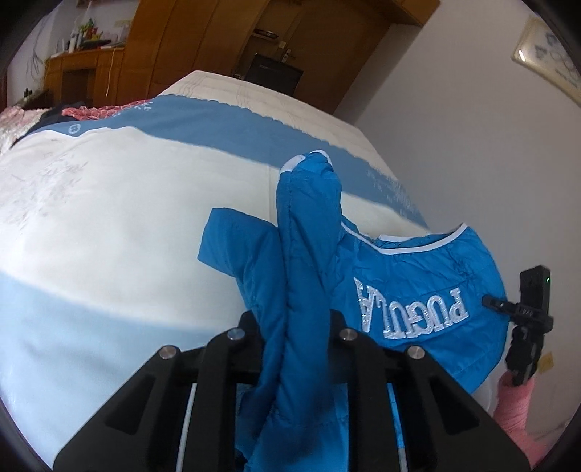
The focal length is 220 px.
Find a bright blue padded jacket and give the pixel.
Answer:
(418, 287)

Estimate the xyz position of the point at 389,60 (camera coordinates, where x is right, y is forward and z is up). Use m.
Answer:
(1.031, 1.628, 1.893)

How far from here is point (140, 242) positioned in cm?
21.9

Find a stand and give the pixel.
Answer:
(529, 319)

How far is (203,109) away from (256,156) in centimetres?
24.6

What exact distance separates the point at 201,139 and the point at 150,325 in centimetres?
37.3

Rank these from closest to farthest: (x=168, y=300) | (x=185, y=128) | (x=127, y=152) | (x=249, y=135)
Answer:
(x=168, y=300), (x=127, y=152), (x=185, y=128), (x=249, y=135)

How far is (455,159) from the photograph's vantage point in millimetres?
1027

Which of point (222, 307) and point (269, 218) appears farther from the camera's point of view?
point (269, 218)

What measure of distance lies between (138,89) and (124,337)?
2.202 m

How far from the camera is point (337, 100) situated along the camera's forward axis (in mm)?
2415

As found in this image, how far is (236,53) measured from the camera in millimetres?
1340

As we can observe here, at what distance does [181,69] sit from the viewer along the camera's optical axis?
1.315 metres

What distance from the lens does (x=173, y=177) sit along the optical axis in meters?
0.304

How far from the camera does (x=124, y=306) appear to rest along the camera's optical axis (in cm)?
17.0

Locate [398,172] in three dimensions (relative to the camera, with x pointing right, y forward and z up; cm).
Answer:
(79.6, 148.8, 49.7)

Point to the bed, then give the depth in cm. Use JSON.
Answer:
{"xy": [109, 218], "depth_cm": 21.2}

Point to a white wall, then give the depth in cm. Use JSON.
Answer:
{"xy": [454, 127], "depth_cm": 102.0}

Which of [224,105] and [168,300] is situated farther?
[224,105]

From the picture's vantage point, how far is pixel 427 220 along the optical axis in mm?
1195

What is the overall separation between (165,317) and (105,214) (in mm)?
161
